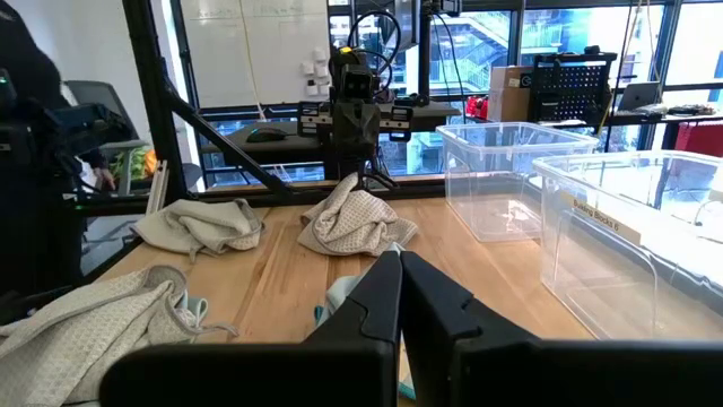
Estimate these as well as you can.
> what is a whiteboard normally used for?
it's used for writing or drawing things with dry-erase markers.
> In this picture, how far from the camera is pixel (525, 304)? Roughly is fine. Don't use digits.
Sixteen inches.
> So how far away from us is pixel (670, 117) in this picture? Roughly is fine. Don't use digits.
Ninety-nine inches.
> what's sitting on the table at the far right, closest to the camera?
a clear plastic bin
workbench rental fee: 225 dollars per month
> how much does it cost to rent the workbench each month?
renting the workbench costs 225 dollars per month.
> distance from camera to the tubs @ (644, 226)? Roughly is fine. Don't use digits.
Ten inches.
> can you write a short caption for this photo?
a robot gripper reaches over a wooden table scattered with crumpled cloths and plastic containers.
